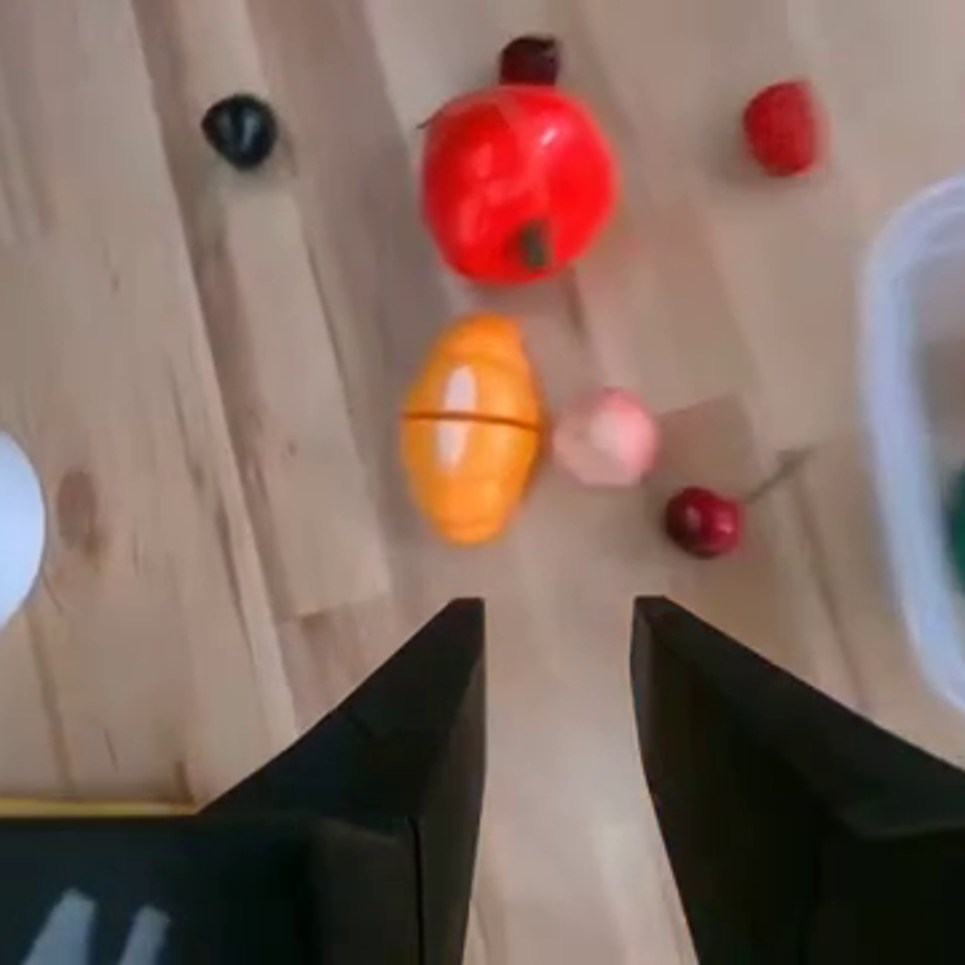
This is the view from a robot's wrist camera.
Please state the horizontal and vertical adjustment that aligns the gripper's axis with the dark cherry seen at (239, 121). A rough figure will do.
0.10 metres left, 0.07 metres up

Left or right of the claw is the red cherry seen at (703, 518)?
right

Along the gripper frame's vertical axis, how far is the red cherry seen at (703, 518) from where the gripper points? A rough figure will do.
0.04 metres down

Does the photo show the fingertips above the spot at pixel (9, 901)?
yes

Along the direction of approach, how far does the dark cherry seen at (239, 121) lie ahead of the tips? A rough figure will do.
0.23 metres

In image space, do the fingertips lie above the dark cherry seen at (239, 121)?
no

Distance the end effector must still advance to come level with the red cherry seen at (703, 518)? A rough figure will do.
0.14 metres

